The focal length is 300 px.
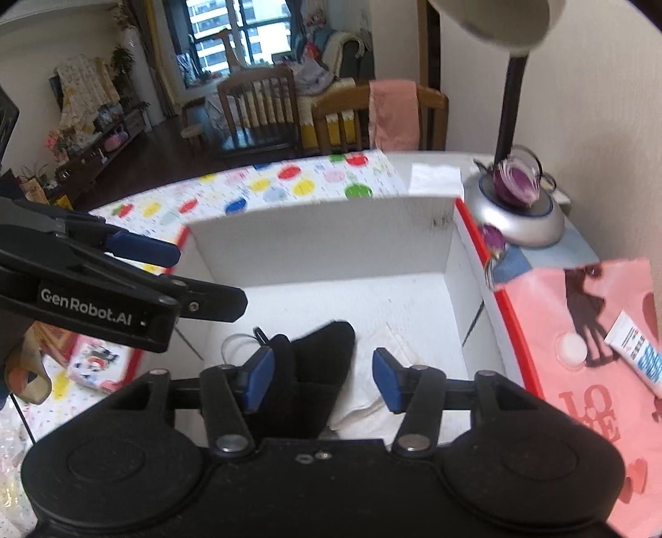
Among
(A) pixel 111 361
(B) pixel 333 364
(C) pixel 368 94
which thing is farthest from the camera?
(C) pixel 368 94

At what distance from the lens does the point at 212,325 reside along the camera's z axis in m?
0.33

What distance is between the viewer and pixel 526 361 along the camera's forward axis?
0.16 metres

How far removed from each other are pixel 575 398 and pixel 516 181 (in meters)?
0.28

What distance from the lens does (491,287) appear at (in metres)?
0.20

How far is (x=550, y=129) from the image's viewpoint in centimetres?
41.4

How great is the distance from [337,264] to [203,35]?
4990 millimetres

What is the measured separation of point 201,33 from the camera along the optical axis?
3.19 meters

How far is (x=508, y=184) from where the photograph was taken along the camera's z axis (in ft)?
1.10

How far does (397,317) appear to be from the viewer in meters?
0.31

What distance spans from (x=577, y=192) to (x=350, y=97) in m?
0.71

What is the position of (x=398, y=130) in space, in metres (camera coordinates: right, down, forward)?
(0.237, -0.488, 0.888)

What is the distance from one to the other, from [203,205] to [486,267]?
1.525 feet

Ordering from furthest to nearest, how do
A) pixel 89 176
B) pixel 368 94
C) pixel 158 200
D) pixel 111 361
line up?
pixel 89 176 > pixel 368 94 > pixel 158 200 > pixel 111 361

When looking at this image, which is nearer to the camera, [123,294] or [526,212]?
[123,294]

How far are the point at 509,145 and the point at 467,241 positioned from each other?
0.856 ft

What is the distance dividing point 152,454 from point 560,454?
8.3 cm

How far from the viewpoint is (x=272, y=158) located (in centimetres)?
142.0

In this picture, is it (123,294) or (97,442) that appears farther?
(123,294)

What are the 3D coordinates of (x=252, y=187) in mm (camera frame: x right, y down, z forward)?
(-128, -170, 523)

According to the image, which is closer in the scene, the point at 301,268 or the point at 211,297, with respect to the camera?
the point at 211,297

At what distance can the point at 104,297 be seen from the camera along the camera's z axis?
0.258 ft

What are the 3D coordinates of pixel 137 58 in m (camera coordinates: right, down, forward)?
(-2.676, -3.198, 2.914)
